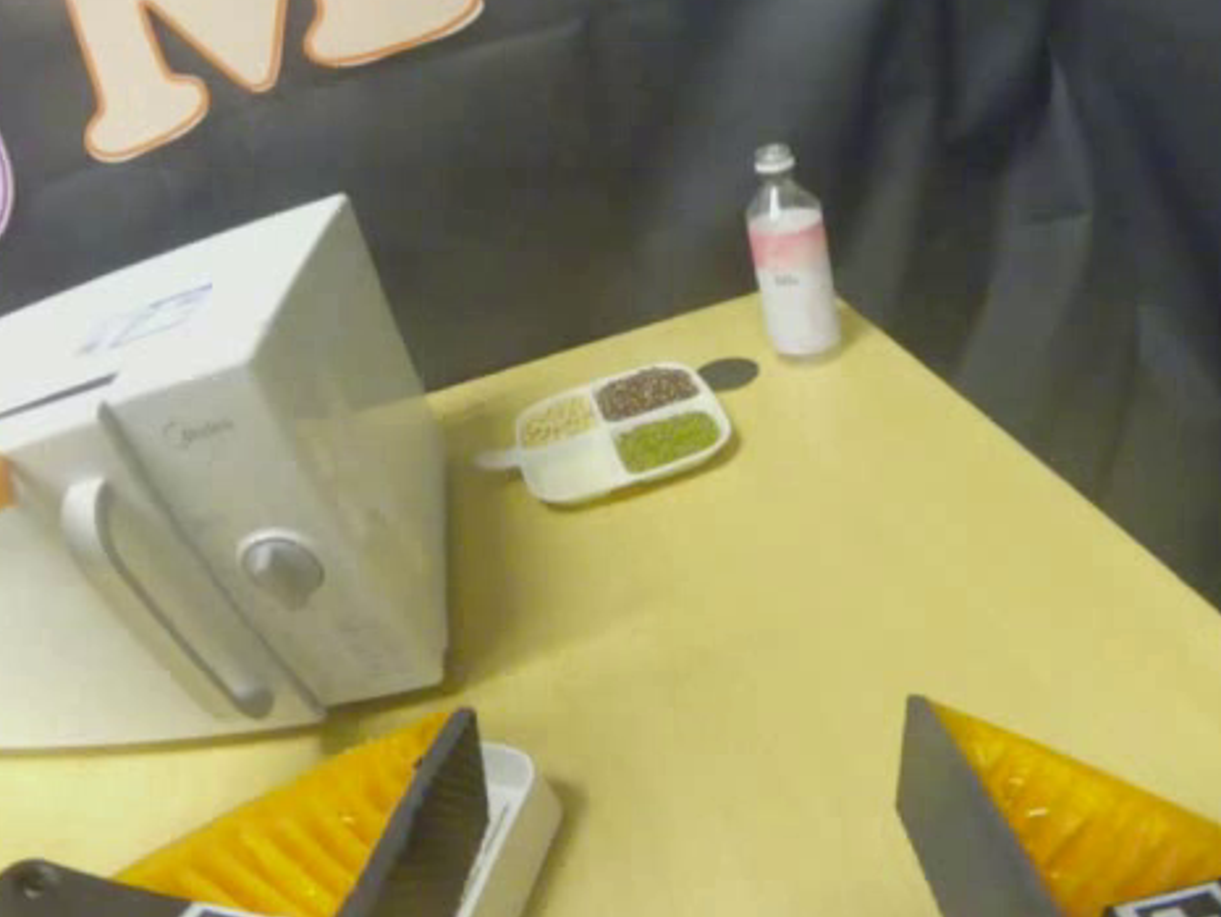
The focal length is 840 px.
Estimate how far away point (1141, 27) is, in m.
0.694
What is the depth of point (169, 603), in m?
0.335
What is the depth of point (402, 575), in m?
0.428
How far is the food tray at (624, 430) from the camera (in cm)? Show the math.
Physical size ≈ 16.8 cm
Opposite edges: (512, 465), (720, 404)
Size in pixels = √((720 − 512)² + (465 − 404)²) = 217 px
Depth = focal length × physical size / size in pixels = 840 × 16.8 / 217 = 65.0 cm
